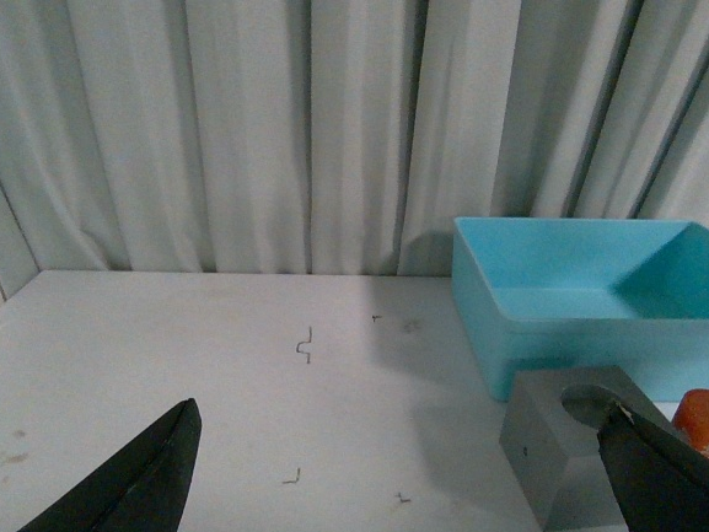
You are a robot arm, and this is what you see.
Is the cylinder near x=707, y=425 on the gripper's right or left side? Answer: right
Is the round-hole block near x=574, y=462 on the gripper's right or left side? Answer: right
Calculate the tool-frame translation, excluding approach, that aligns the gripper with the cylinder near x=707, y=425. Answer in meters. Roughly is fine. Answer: right by 0.25 and down by 0.18
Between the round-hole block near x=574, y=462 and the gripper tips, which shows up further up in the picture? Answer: The gripper tips
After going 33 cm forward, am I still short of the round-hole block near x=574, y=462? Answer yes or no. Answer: No
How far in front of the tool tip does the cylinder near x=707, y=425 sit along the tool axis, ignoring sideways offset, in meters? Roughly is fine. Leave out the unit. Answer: 0.18
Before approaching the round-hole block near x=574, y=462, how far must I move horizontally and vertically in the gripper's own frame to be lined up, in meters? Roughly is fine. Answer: right by 0.14 and down by 0.18
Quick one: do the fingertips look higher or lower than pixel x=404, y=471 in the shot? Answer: Higher
